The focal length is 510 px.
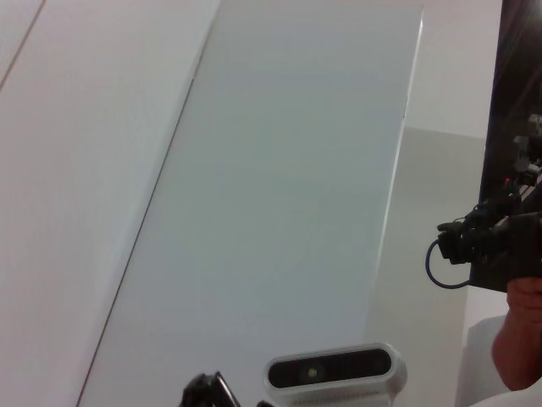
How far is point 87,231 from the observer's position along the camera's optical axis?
68.7cm

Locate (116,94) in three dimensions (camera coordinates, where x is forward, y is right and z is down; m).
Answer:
(0.682, -0.196, -0.146)

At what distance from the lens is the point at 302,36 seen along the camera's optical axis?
2.965 ft

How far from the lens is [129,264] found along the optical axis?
81.1cm

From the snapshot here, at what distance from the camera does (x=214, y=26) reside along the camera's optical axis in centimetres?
91.9

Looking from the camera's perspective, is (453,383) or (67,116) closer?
(67,116)

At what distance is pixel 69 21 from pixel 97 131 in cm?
14.1

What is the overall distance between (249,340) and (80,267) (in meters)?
0.260

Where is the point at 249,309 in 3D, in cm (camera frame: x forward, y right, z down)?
(77.5, -2.4, 15.6)

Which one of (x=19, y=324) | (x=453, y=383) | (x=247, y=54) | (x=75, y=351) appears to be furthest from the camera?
(x=453, y=383)

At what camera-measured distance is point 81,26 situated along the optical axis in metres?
0.587

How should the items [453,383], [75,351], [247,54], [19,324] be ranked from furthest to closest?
[453,383] > [247,54] > [75,351] > [19,324]

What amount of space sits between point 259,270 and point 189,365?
17.2 cm

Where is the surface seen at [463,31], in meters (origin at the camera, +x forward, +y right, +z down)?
(1.665, 0.633, -0.556)

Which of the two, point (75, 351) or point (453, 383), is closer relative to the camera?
point (75, 351)

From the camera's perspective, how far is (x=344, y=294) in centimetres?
77.2

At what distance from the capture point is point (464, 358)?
154.0 cm

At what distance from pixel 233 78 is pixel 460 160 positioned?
1.111 meters

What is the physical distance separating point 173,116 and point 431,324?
3.757ft

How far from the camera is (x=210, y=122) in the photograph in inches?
34.35

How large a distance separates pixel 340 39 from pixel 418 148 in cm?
96.0

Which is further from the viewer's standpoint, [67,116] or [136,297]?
[136,297]

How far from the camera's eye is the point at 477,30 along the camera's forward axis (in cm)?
166.4
